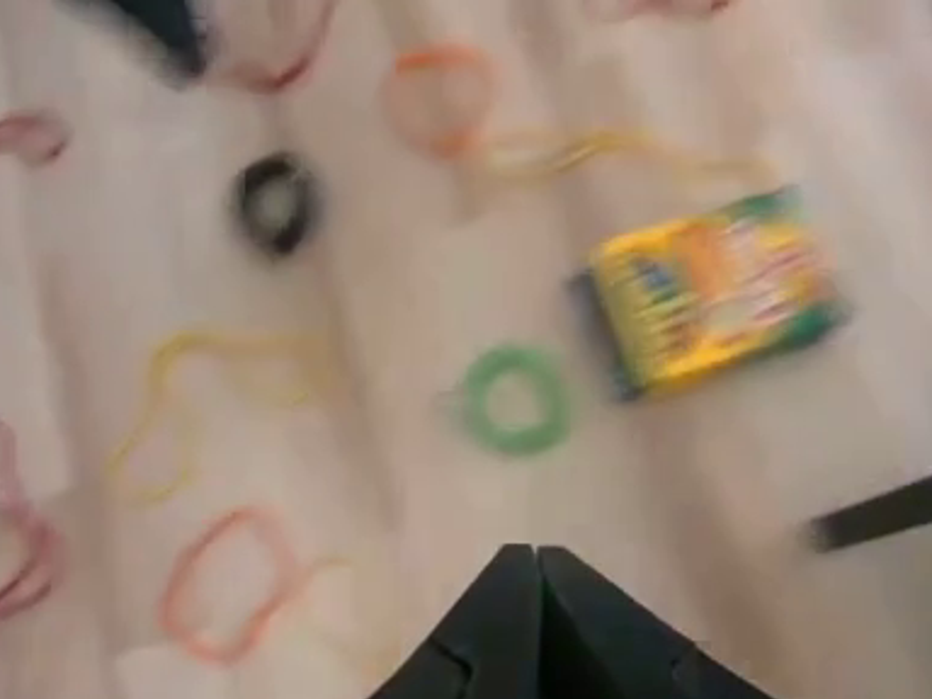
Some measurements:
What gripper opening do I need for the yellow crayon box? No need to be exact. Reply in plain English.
Approximately 0.07m.
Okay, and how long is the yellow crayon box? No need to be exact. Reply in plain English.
Somewhere around 0.11m.
